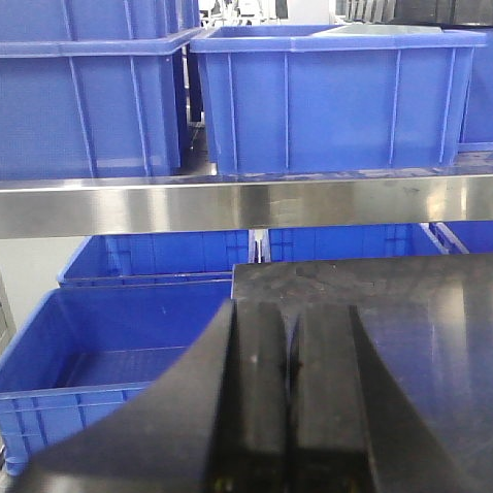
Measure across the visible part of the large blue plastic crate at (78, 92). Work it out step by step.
True size ≈ 16.0 cm
Edge pixels: (77, 41), (80, 176)
Size in pixels = √((80 − 77)² + (176 − 41)²) = 135 px
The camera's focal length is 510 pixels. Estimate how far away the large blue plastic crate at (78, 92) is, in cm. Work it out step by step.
Depth = focal length × true size / size in pixels = 510 × 16.0 / 135 = 60.4 cm
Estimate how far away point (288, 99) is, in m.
0.62
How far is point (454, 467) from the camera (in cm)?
6.7
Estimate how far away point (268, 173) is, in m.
0.65
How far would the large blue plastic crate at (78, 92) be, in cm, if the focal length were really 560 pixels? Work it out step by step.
Depth = focal length × true size / size in pixels = 560 × 16.0 / 135 = 66.4 cm
